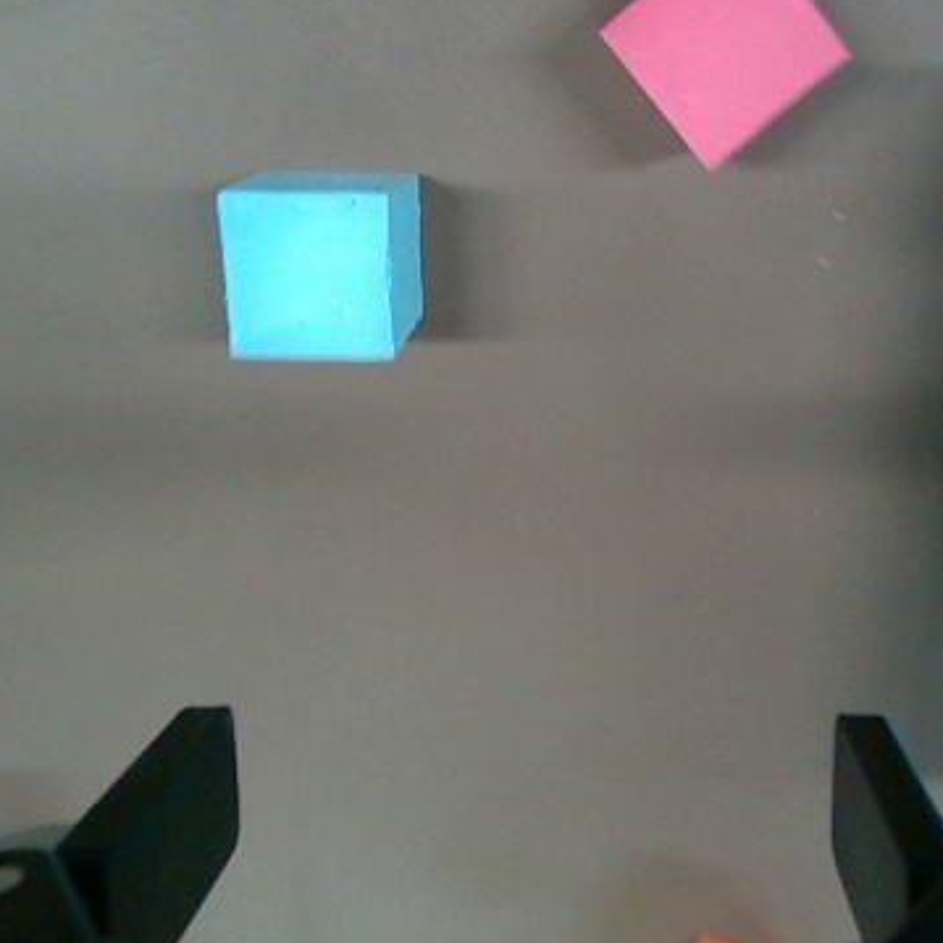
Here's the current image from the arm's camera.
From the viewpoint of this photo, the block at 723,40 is 337 mm away.
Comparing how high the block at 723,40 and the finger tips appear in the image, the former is higher.
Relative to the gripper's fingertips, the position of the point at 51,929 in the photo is lower.
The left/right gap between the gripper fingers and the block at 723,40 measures 50 mm right.
